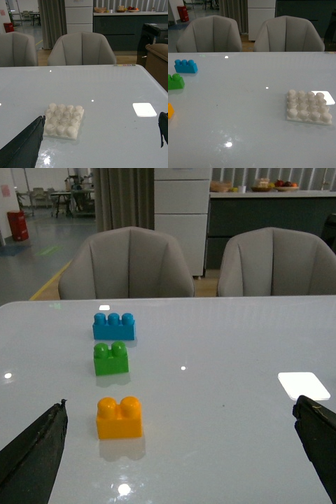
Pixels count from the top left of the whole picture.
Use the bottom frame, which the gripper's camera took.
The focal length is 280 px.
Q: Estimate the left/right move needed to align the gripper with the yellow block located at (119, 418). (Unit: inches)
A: left: 1.8 inches
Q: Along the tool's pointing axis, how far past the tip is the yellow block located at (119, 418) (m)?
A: around 0.200 meters
